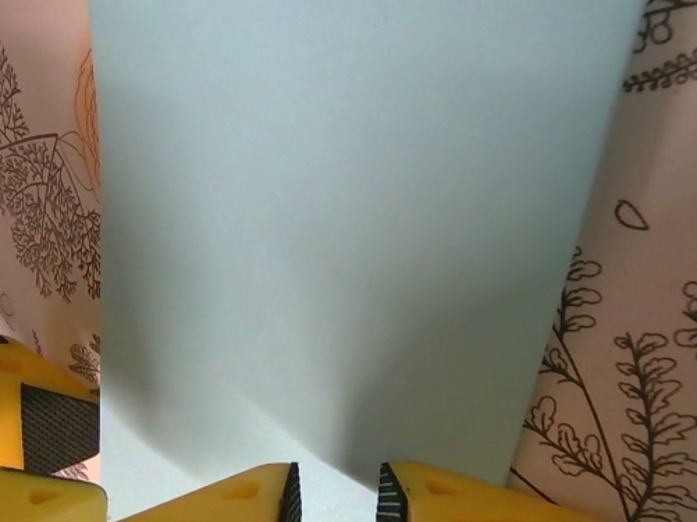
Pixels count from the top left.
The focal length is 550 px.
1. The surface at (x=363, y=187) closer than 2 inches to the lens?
nope
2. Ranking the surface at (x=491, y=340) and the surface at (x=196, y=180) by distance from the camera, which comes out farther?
the surface at (x=196, y=180)
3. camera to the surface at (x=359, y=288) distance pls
3.4 inches
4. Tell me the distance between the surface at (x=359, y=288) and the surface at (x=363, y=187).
0.6 inches
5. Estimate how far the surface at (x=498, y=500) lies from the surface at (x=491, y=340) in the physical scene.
0.9 inches
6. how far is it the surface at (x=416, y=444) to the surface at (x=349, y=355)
0.7 inches
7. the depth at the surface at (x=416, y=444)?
3.4 inches
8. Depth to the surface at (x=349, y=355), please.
3.6 inches
